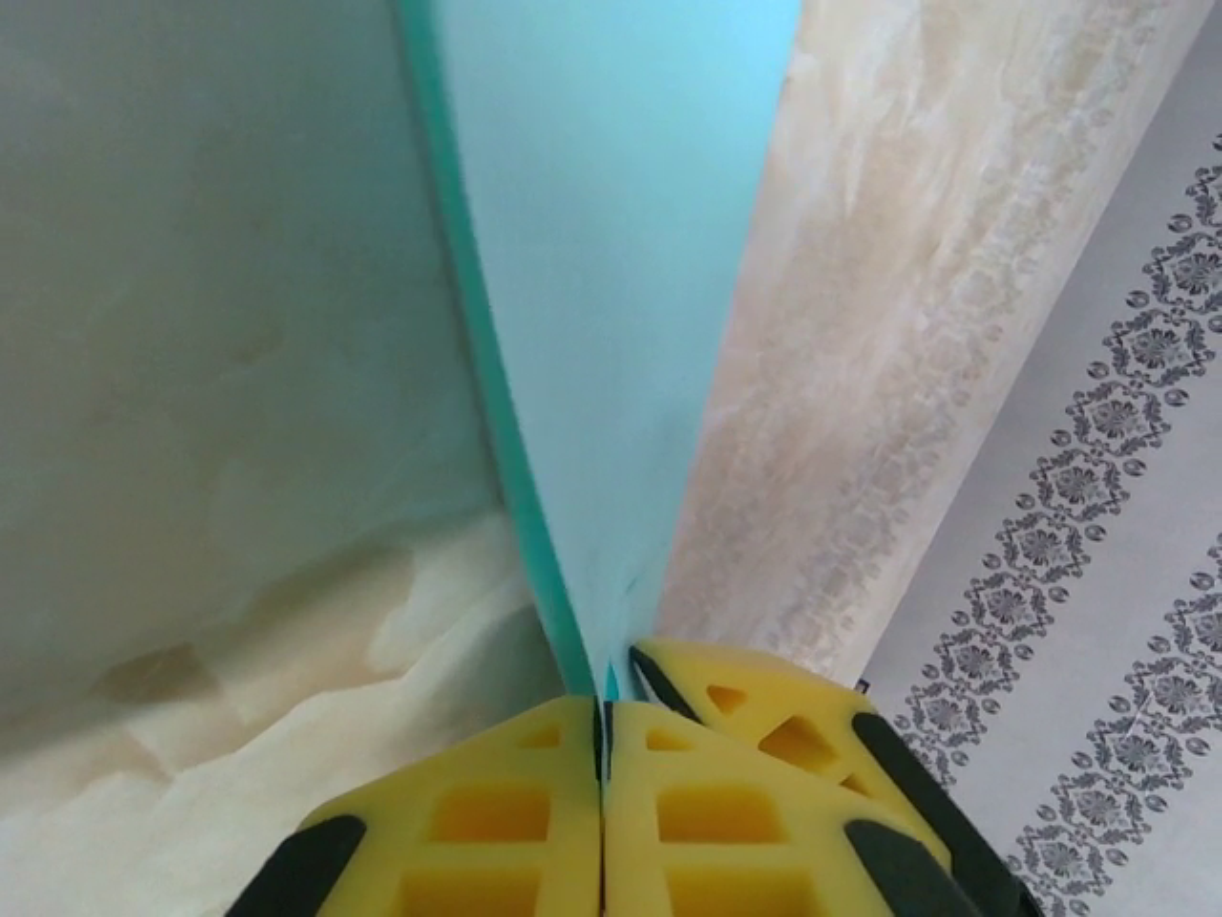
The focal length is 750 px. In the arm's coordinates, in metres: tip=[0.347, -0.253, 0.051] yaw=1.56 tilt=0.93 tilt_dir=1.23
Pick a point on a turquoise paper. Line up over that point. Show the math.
Turquoise paper: at (600, 128)
Spot straight below the gripper: (420, 601)
Error right in the picture ≈ 0.039 m
Error up in the picture ≈ 0.057 m
Picture right, in the arm's axes = (cos(yaw), sin(yaw)) = (cos(1.56), sin(1.56)) = (0.011, 1.000)
Picture up, in the arm's axes = (-sin(yaw), cos(yaw)) = (-1.000, 0.011)
Move = error right × picture right + error up × picture up = 0.039 × (0.011, 1.000) + 0.057 × (-1.000, 0.011) = (-0.057, 0.040) m
New position = tip + move = (0.347, -0.253) + (-0.057, 0.040) = (0.290, -0.213) m
Distance to move = √((-0.057)² + 0.040²) = 0.070 m
Lined up before moving (within 0.02 m)? 0.070 ≥ 0.02, so no
